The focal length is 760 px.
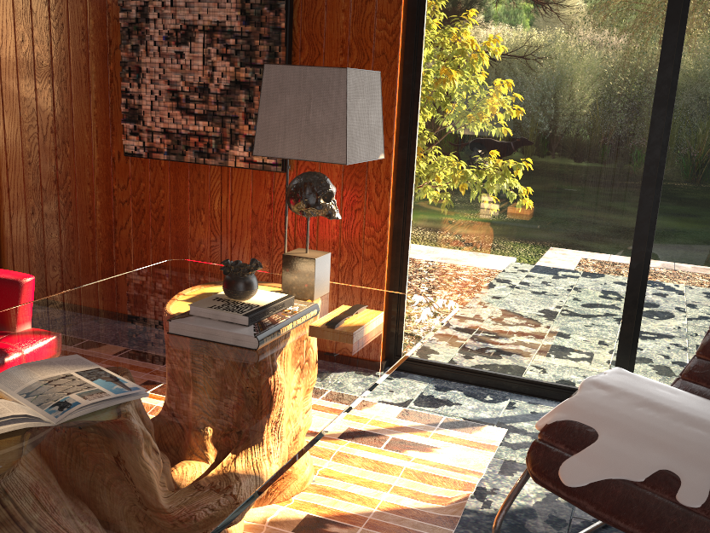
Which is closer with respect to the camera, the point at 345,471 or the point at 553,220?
the point at 345,471

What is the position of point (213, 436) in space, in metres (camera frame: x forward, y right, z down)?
(1.49, -0.28, 0.33)

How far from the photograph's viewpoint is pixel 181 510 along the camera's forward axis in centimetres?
123

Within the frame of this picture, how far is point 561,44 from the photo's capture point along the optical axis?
122 inches

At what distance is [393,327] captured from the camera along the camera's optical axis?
2224mm

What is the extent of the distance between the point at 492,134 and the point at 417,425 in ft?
4.21

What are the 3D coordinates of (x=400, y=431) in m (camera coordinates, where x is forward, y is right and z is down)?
(2.99, 0.18, 0.66)

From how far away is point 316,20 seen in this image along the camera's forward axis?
3.39 meters

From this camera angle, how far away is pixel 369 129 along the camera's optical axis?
2.38 meters

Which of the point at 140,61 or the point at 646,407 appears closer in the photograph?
the point at 646,407

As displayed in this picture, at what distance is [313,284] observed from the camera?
245 cm

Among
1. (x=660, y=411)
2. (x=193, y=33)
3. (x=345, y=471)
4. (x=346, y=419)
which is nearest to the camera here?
(x=660, y=411)

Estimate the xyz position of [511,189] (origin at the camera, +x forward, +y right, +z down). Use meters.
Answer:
(3.28, 0.68, -0.33)

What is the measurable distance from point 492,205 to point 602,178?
0.48m

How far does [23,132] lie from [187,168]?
1.05m

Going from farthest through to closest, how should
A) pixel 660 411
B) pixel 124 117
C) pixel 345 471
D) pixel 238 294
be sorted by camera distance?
pixel 124 117, pixel 345 471, pixel 238 294, pixel 660 411

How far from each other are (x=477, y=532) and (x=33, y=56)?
3.30 metres

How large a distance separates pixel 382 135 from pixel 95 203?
7.09 ft

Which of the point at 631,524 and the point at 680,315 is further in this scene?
the point at 680,315

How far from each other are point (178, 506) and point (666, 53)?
258cm

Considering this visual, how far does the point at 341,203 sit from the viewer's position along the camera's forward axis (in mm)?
3518

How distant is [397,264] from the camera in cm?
354

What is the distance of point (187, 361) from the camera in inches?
74.1
